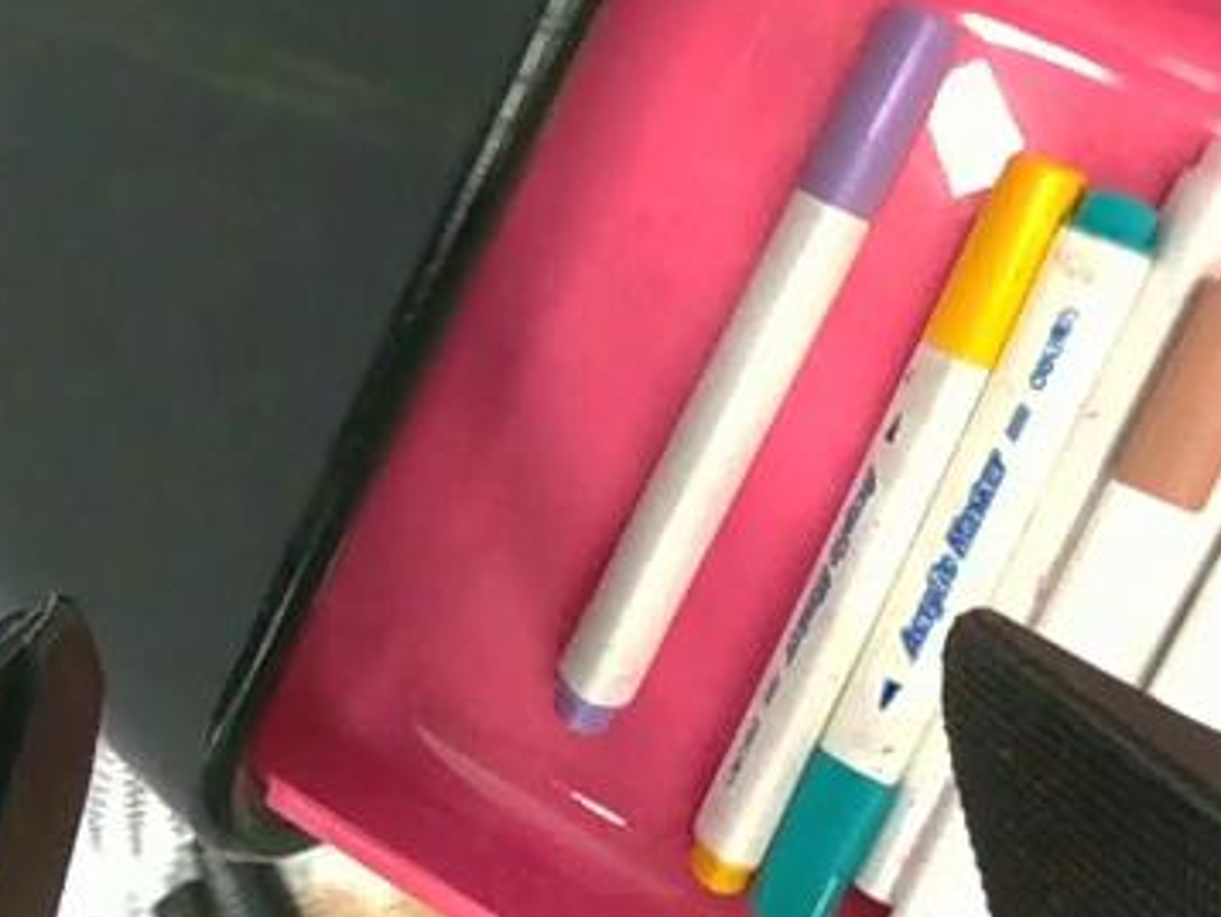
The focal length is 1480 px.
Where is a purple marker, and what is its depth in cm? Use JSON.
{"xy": [904, 56], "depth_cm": 21.0}
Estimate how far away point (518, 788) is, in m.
0.247
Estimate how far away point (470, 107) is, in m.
0.189
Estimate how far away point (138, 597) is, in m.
0.220
